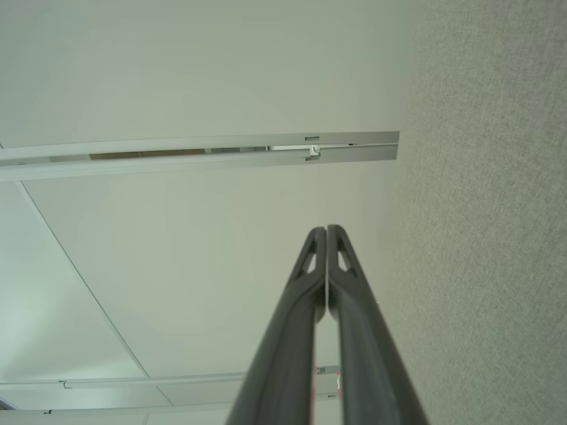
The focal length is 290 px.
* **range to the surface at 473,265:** 20.8 cm
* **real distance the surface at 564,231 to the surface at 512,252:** 4.0 cm
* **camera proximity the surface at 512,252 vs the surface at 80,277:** The surface at 512,252
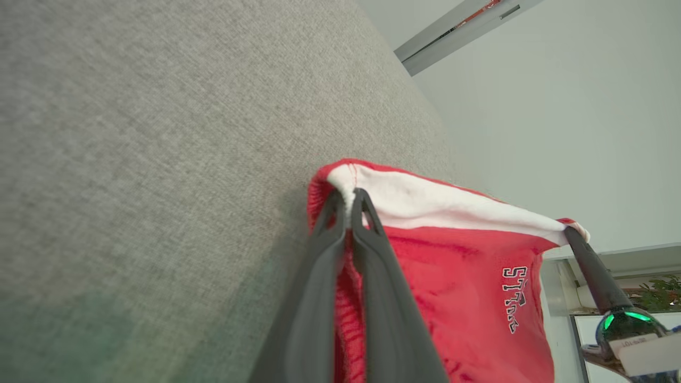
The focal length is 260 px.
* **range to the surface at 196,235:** 8.4 cm
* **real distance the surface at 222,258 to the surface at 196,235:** 1.2 cm
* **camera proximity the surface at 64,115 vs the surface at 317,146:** The surface at 64,115
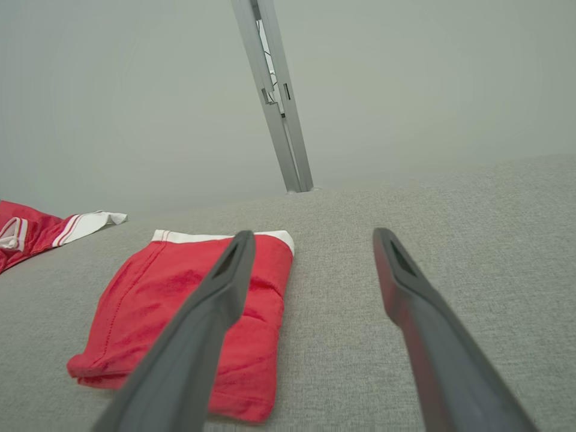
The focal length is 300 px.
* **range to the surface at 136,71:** 70.5 cm
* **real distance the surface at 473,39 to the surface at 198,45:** 57.1 cm
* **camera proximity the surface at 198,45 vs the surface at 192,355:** The surface at 192,355
